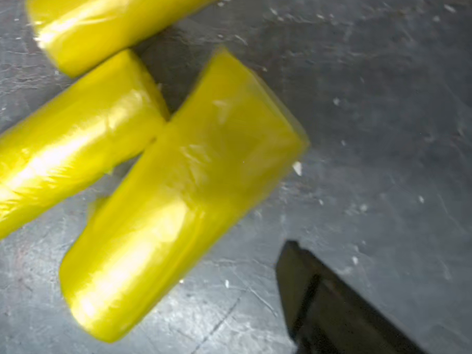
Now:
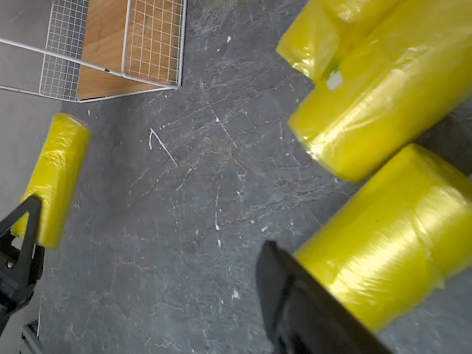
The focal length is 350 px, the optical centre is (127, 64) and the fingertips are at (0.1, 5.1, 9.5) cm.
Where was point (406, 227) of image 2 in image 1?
[100, 122]
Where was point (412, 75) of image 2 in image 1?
out of view
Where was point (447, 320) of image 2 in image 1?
[104, 195]
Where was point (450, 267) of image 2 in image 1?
[122, 156]
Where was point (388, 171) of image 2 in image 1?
[101, 70]
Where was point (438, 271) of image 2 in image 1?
[112, 160]
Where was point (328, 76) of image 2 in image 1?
out of view
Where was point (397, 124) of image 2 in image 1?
[123, 28]
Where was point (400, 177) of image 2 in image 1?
[109, 78]
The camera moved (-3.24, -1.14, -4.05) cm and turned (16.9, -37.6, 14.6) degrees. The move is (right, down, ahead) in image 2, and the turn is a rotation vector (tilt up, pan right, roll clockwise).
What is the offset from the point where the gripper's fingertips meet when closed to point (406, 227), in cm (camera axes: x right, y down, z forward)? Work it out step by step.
Same point in image 1: (100, 122)
Lens distortion: small, but non-square pixels can throw off triangulation
Depth by eye ≈ 17.2 cm
Right of the camera ≈ 13.8 cm
Down from the camera ≈ 7.5 cm
From the fingertips = (right, down, depth) − fingertips = (13.8, 7.5, 17.2) − (0.1, 5.1, 9.5) = (13.7, 2.4, 7.7) cm
Would the fingertips close on that exact spot? no
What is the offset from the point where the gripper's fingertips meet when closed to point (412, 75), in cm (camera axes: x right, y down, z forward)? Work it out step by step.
Same point in image 1: out of view, so can't triangulate
Depth by eye ≈ 17.9 cm
Right of the camera = (x − centre x) × depth ÷ focal length = (412 − 127) × 17.9 ÷ 350 = 14.6 cm
Down from the camera = (y − centre y) × depth ÷ focal length = (75 − 64) × 17.9 ÷ 350 = 0.6 cm
From the fingertips = (right, down, depth) − fingertips = (14.6, 0.6, 17.9) − (0.1, 5.1, 9.5) = (14.5, -4.5, 8.4) cm
Would the fingertips close on that exact spot? no
